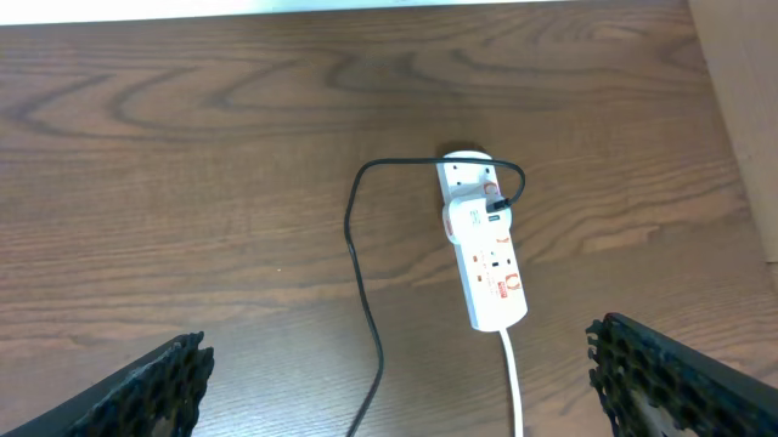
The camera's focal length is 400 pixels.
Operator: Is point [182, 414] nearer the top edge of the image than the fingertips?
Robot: no
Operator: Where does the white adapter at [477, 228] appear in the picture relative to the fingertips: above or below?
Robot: above
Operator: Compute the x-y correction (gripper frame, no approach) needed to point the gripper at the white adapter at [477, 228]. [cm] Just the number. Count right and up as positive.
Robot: [9.5, -11.4]
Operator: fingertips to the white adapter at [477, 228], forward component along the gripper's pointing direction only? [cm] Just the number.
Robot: 30.3
